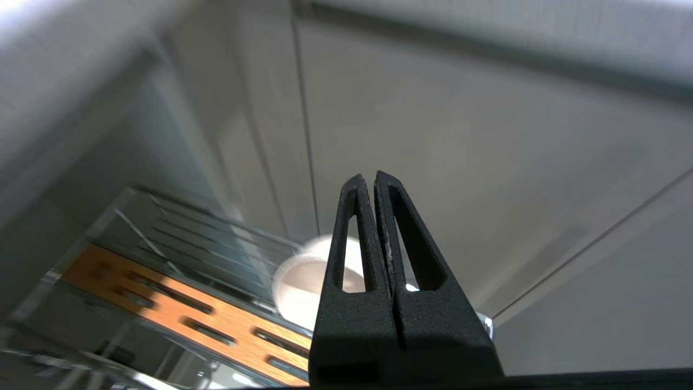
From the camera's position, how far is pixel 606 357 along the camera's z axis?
48.8 centimetres

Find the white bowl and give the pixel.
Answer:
[303, 279]

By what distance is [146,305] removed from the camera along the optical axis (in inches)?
14.91

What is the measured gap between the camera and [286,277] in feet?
1.23
